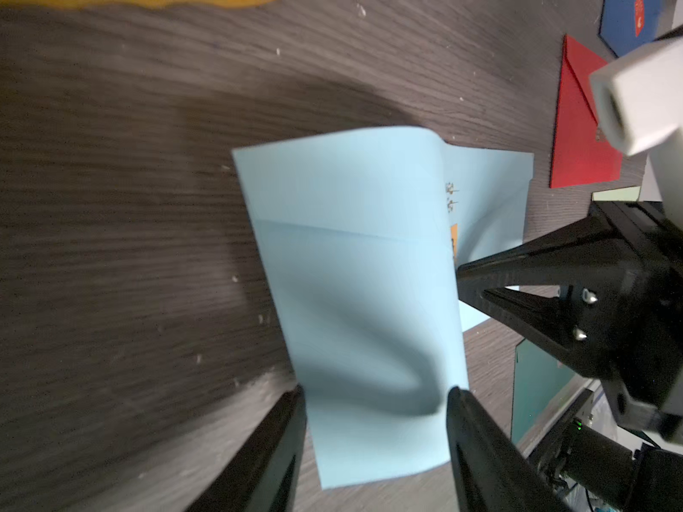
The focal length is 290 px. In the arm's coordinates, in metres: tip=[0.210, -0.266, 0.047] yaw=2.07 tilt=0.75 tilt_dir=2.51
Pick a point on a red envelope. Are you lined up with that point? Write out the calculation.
Red envelope: pixel (584, 157)
Spot straight below the gripper: (370, 409)
Offset right in the picture ~ 0.291 m
Offset up in the picture ~ 0.099 m
Picture right, in the arm's axes = (cos(yaw), sin(yaw)) = (cos(2.07), sin(2.07)) = (-0.479, 0.878)
Picture up, in the arm's axes = (-sin(yaw), cos(yaw)) = (-0.878, -0.479)
Move = offset right * picture right + offset up * picture up = 0.291 * (-0.479, 0.878) + 0.099 * (-0.878, -0.479) = (-0.226, 0.208) m
New position = tip + move = (0.210, -0.266) + (-0.226, 0.208) = (-0.016, -0.058) m
Length of the move = sqrt((-0.226)**2 + 0.208**2) = 0.307 m
Lined up (within 0.02 m)? 0.307 >= 0.02, so no
